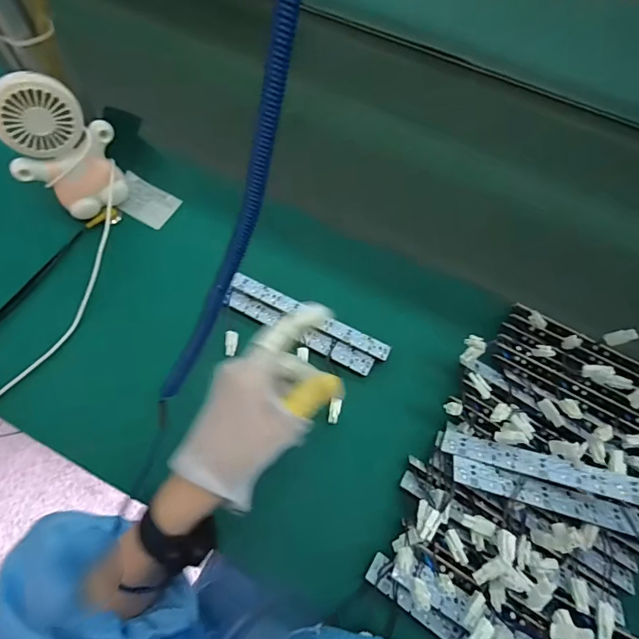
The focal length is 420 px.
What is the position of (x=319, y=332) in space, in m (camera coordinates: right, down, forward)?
(0.000, 0.014, 0.454)

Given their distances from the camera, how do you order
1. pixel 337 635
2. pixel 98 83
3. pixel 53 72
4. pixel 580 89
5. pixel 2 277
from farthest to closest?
pixel 98 83, pixel 2 277, pixel 580 89, pixel 53 72, pixel 337 635

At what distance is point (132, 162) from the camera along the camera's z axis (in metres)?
0.522

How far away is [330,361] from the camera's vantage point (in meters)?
0.443

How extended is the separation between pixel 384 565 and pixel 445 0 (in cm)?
91.2

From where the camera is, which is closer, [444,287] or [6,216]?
[444,287]

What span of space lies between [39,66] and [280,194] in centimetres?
27.4

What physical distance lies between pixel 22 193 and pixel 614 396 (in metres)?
0.974

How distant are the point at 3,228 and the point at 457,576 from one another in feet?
2.922

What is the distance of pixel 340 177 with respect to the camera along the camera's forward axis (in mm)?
526

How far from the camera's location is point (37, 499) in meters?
1.078

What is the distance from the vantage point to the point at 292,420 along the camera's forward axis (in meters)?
0.292

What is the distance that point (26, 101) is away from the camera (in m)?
0.396

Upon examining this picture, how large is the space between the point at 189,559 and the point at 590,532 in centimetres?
33.3

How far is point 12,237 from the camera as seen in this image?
771 millimetres

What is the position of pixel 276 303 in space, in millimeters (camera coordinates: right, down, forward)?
(-47, -18, 457)

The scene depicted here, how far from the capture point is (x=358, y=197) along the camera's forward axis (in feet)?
1.724

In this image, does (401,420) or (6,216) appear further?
(6,216)

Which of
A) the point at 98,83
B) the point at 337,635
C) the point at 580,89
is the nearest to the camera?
the point at 337,635

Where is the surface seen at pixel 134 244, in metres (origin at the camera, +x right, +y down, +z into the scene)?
(-0.218, -0.088, 0.492)

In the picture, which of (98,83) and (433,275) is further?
(98,83)

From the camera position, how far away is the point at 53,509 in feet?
3.520

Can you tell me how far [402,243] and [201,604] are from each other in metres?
0.458
